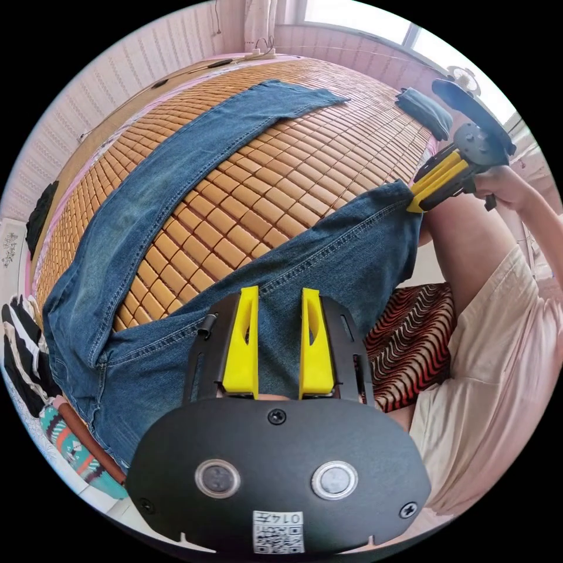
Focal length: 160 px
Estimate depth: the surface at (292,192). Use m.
I'd say 0.216 metres.
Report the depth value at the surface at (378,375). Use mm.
Roughly 280 millimetres.
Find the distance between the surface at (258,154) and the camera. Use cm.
22.6 centimetres or so.
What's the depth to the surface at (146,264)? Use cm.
Close to 19.4 centimetres.
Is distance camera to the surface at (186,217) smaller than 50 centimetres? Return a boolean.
true
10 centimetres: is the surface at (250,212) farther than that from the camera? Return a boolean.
true
